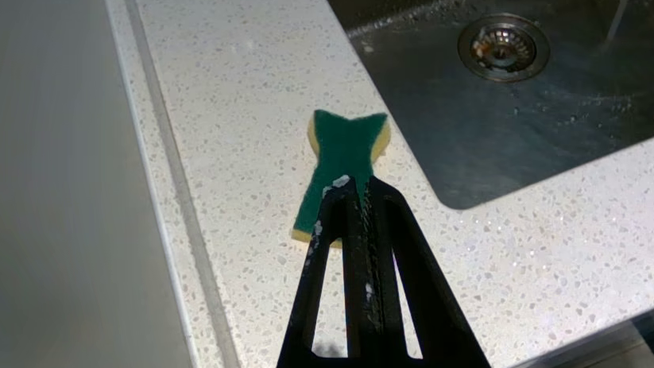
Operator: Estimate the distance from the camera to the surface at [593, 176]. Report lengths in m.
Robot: 0.344 m
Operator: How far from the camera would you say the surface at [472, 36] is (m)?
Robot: 0.724 m
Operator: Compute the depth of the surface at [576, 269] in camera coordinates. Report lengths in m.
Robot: 0.312 m
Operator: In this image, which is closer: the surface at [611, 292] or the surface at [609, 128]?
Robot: The surface at [611, 292]
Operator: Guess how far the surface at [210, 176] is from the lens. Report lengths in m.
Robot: 0.364 m
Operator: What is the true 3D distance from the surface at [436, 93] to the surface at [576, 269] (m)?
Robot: 0.404 m
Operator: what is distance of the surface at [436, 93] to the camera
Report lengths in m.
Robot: 0.680 m
